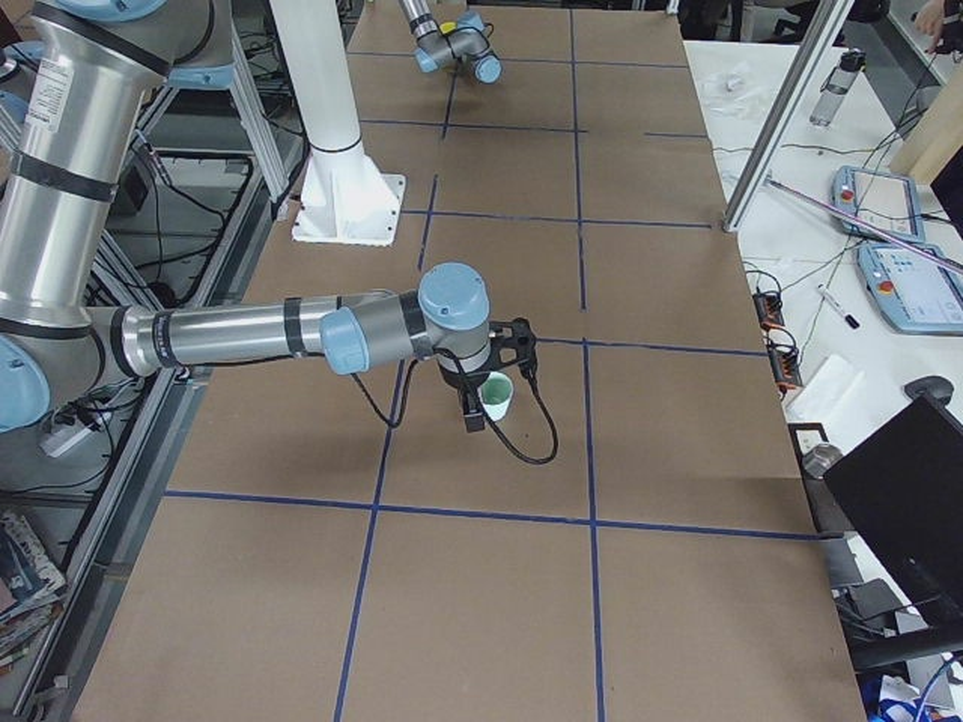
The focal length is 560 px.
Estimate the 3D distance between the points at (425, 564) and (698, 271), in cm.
93.8
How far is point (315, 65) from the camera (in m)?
1.107
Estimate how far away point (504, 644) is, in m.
0.894
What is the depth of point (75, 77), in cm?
52.3
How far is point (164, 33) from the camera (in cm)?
54.5
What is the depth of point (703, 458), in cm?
108.1
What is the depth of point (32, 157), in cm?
53.1
